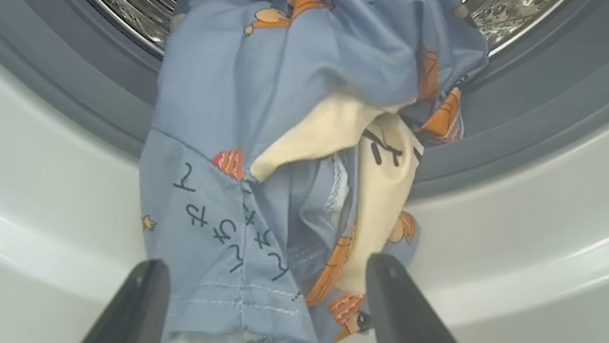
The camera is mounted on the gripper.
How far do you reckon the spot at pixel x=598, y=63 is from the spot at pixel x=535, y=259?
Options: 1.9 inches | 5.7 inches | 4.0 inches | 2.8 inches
4.0 inches
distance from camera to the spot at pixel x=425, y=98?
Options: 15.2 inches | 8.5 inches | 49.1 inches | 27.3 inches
8.5 inches
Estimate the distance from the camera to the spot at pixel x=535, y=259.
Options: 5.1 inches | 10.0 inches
10.0 inches
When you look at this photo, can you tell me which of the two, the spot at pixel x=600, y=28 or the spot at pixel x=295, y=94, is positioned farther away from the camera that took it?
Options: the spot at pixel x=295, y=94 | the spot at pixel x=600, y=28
the spot at pixel x=600, y=28
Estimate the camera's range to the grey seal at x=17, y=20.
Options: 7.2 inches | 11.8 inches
7.2 inches
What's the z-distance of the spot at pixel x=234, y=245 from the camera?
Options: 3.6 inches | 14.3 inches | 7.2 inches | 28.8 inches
7.2 inches
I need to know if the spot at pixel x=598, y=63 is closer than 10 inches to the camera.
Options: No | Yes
Yes
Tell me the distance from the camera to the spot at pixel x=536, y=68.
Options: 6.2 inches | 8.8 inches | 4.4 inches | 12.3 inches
8.8 inches
